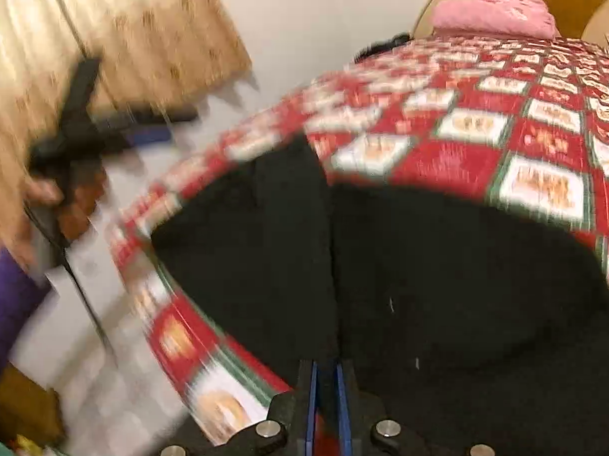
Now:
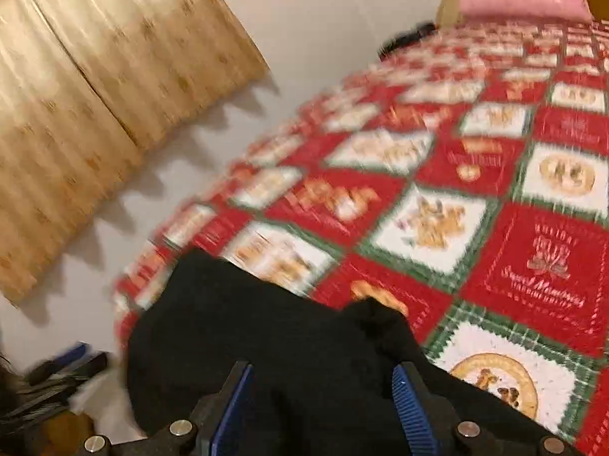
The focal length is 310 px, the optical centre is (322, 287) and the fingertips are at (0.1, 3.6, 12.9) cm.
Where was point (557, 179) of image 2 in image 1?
[463, 125]
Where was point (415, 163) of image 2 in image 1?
[366, 123]
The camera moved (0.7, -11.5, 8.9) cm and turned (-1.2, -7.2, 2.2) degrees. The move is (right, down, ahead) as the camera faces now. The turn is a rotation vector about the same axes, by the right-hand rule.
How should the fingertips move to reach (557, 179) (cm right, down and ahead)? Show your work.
In image 1: (463, 125)
Lens distortion: too large to triangulate
Estimated depth ≈ 17.8 cm
Right of the camera ≈ 18.3 cm
Down from the camera ≈ -8.4 cm
Offset = (right, down, depth) − fingertips = (18.3, -8.4, 17.8) − (0.1, 3.6, 12.9) = (18.2, -12.0, 4.9) cm
Is that point where the fingertips would close? no
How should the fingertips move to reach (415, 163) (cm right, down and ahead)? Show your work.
In image 1: (366, 123)
Lens distortion: too large to triangulate
Estimated depth ≈ 27.9 cm
Right of the camera ≈ 9.2 cm
Down from the camera ≈ -12.2 cm
Offset = (right, down, depth) − fingertips = (9.2, -12.2, 27.9) − (0.1, 3.6, 12.9) = (9.1, -15.8, 15.0) cm
Is that point where the fingertips would close? no
